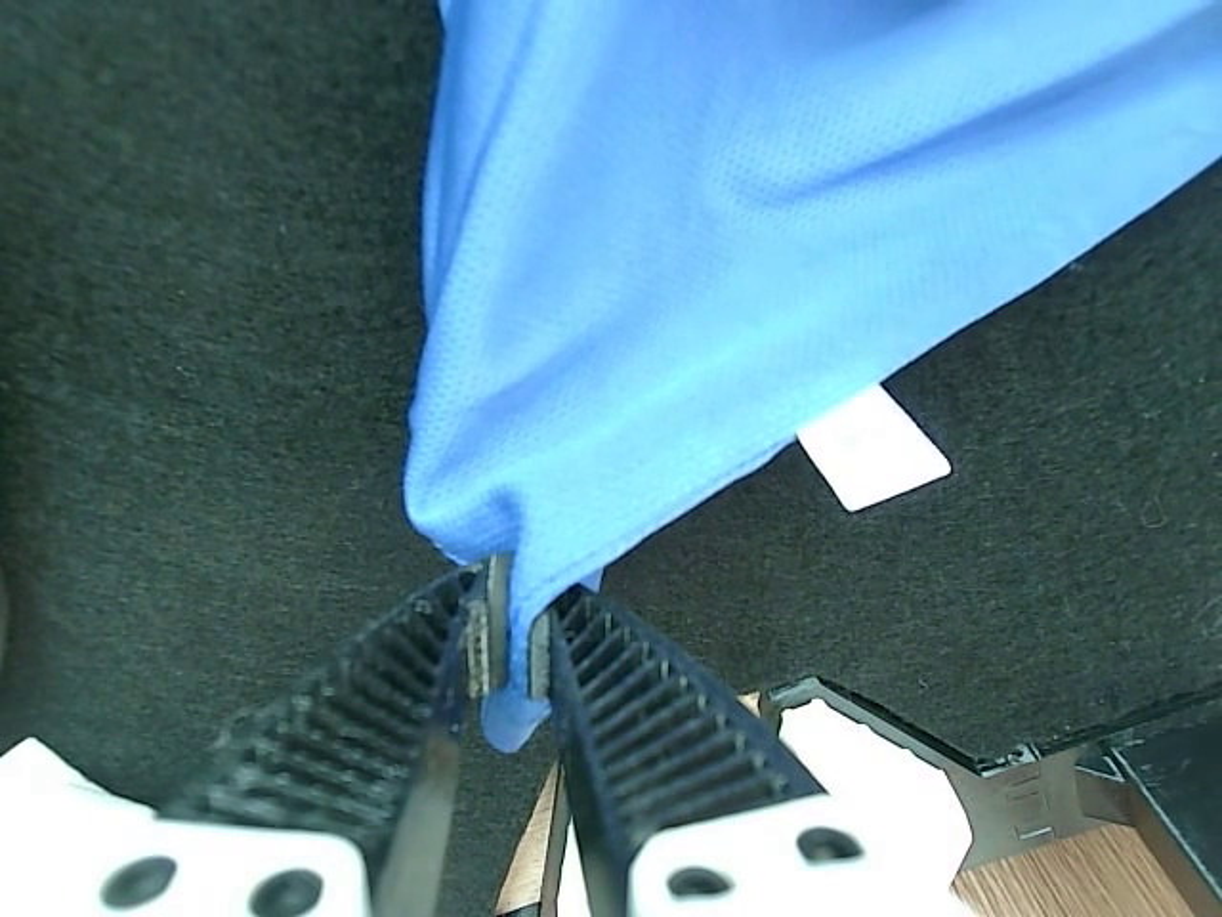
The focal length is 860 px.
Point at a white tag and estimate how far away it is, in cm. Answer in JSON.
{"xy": [875, 447], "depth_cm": 19.2}
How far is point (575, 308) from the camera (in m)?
0.14
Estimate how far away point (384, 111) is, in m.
0.15
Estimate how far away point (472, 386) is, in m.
0.14
